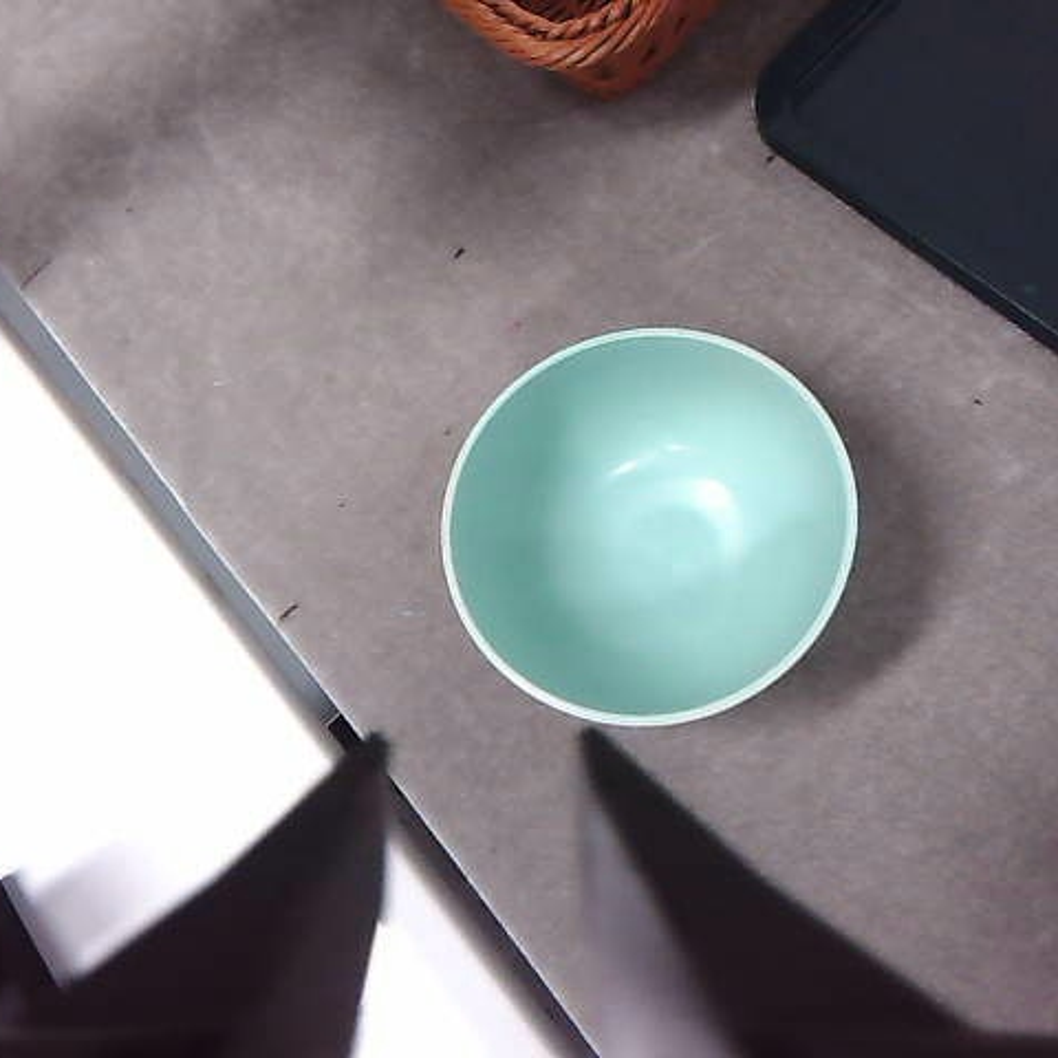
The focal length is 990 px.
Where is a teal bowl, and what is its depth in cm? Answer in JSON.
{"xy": [649, 516], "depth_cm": 33.9}
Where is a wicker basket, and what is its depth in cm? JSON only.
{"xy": [605, 45], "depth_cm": 33.3}
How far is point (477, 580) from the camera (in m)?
0.31
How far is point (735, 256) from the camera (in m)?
0.36
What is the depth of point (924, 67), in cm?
35.7
